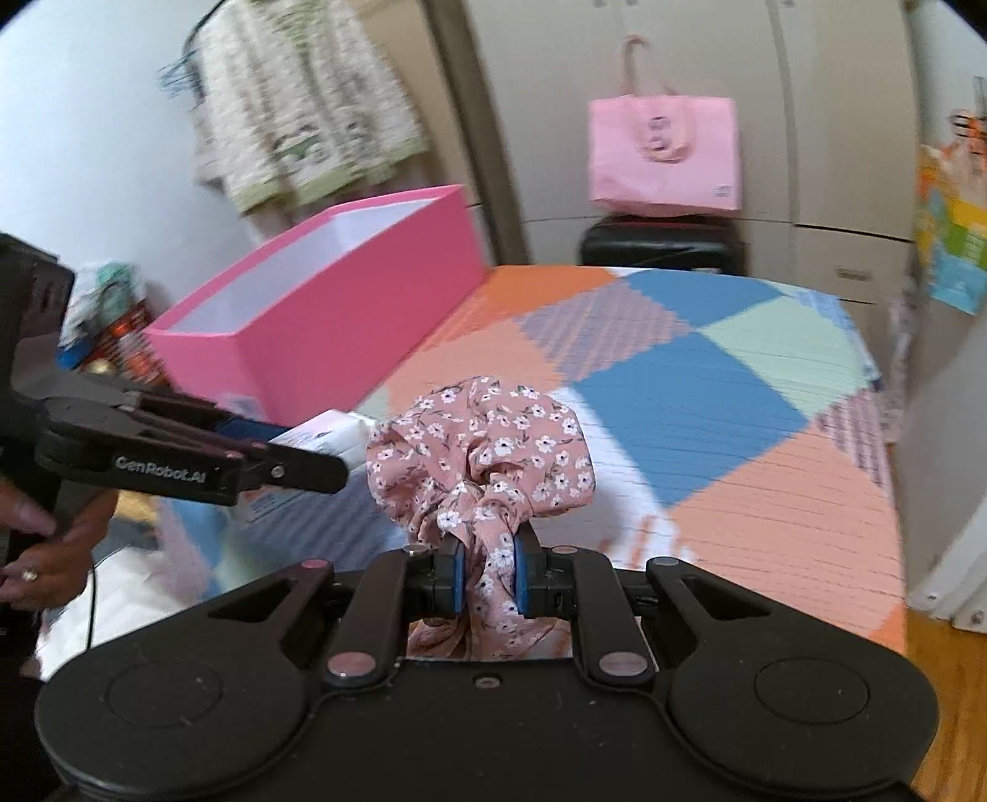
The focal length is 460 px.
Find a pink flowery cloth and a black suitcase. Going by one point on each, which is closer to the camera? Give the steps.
Pink flowery cloth: pixel (481, 455), depth ≈ 14.1 cm
Black suitcase: pixel (673, 243), depth ≈ 80.8 cm
Compare the depths: 14.1 < 80.8
Closer to the camera: pink flowery cloth
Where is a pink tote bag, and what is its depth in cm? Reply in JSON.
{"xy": [666, 154], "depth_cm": 76.4}
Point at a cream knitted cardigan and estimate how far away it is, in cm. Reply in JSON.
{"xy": [309, 112], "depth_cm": 85.2}
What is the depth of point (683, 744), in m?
0.041
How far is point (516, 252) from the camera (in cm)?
131.3
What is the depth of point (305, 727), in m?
0.044
